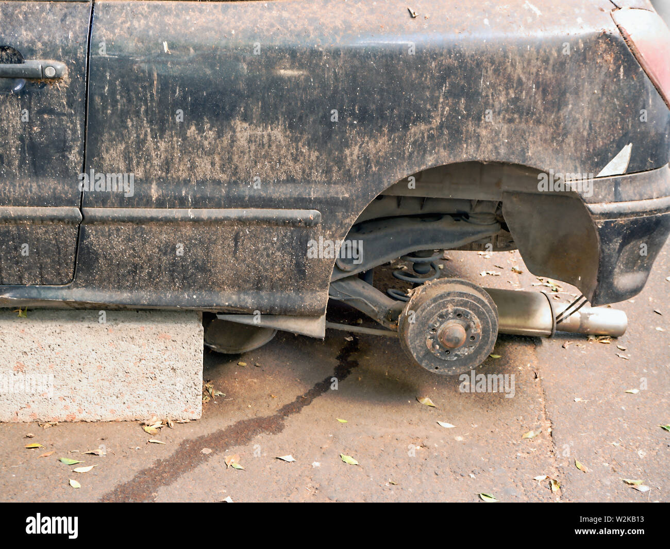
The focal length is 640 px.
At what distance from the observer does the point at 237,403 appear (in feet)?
11.2

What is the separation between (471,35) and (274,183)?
101 cm

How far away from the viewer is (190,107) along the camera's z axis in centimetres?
261

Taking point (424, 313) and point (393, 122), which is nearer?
point (393, 122)

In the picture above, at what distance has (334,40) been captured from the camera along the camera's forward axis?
2602 millimetres

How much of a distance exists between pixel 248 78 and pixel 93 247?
0.98 m

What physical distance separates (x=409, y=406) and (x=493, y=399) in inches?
18.7

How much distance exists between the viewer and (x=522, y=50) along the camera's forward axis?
2.62 metres

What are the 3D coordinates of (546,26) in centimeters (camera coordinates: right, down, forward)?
(87, -102, 264)

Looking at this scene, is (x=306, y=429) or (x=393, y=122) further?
(x=306, y=429)

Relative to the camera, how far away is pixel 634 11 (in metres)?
2.71

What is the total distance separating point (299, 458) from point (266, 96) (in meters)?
1.65

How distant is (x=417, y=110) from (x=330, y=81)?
0.38m

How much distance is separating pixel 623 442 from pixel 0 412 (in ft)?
10.1

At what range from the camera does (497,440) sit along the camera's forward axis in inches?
126

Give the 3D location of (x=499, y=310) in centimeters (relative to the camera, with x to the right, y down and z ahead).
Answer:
(97, 21, 378)

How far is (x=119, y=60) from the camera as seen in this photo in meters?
2.57

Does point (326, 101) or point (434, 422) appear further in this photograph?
point (434, 422)

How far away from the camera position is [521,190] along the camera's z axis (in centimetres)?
300

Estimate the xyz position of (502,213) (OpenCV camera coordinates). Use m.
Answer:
(0.83, -0.30, 3.19)

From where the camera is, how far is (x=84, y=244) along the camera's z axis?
2.75m
